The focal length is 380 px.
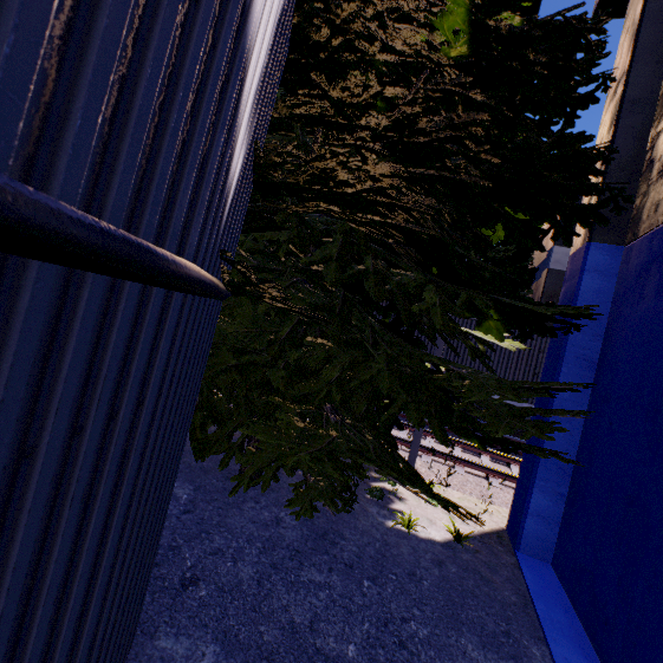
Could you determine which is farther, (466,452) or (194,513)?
(466,452)

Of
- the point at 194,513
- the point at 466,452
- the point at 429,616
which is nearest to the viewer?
the point at 429,616

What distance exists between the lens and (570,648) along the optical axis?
4267 mm

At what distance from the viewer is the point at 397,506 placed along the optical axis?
6.76m

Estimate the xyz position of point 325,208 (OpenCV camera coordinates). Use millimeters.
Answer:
(-65, -1267, 3815)

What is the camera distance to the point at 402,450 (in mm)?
9742

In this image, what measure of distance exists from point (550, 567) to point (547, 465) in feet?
4.80

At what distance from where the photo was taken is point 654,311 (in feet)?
15.2

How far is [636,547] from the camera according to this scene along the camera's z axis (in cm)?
398

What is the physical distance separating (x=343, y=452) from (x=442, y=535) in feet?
14.4

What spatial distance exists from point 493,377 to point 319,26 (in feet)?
15.9

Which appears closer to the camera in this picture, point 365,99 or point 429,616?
point 365,99

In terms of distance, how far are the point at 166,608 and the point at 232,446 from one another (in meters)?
1.85

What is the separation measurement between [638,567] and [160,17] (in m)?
5.48

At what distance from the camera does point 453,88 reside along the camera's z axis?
102 inches

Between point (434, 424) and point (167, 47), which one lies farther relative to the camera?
point (434, 424)

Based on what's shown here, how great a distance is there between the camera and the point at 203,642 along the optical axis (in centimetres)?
318

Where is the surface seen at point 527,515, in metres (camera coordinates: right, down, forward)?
(3.06, 2.87, 6.15)

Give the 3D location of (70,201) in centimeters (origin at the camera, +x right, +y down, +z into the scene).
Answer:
(-56, -28, 79)

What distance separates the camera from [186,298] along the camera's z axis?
5.28 ft

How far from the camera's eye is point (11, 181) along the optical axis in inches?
24.8

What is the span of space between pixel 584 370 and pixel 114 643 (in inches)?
257

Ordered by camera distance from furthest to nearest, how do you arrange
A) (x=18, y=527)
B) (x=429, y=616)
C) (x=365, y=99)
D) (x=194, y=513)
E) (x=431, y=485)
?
(x=431, y=485), (x=194, y=513), (x=429, y=616), (x=365, y=99), (x=18, y=527)
